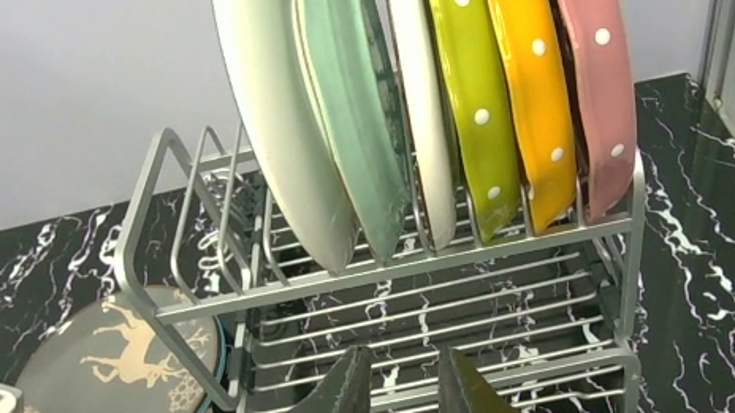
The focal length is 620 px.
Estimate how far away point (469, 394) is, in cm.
11.0
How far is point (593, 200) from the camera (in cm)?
31.0
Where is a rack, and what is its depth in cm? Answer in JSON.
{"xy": [539, 307], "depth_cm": 56.7}
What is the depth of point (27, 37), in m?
0.635
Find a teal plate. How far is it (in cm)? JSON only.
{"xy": [342, 38], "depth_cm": 27.2}
